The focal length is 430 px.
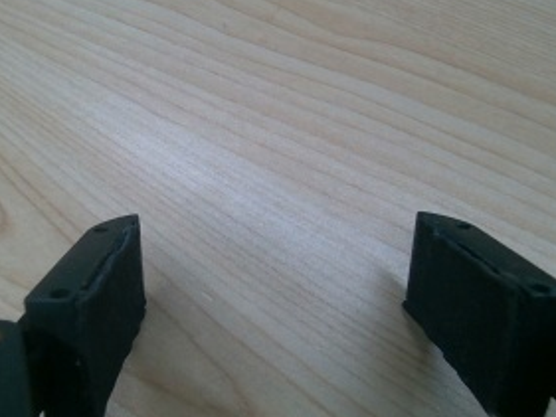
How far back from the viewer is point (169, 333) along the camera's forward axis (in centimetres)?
10.1

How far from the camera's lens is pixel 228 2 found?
167 mm

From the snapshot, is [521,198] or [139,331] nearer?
[139,331]

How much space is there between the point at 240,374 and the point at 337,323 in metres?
0.026

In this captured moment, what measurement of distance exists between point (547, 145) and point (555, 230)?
0.031 meters

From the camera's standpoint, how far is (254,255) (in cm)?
11.4

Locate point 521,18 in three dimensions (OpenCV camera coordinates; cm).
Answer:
(9.2, -7.2, 17.2)

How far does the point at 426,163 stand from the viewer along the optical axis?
13.3cm

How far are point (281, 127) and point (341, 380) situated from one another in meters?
0.076

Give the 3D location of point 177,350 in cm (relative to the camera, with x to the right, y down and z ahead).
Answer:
(-2.4, 3.4, 10.0)

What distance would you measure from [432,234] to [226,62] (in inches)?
3.88

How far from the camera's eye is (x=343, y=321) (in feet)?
0.350

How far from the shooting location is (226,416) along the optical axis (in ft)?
0.308

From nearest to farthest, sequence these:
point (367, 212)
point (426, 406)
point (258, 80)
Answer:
point (426, 406), point (367, 212), point (258, 80)

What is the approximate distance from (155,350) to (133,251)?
3.1 cm

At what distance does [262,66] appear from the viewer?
150mm

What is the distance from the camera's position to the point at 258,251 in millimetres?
114

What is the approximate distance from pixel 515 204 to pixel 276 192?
0.068 meters

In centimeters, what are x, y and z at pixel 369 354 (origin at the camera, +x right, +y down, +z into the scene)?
(2.1, 3.5, 10.3)

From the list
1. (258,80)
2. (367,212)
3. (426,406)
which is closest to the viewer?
(426,406)

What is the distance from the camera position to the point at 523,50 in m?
0.162

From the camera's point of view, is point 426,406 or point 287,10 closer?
point 426,406
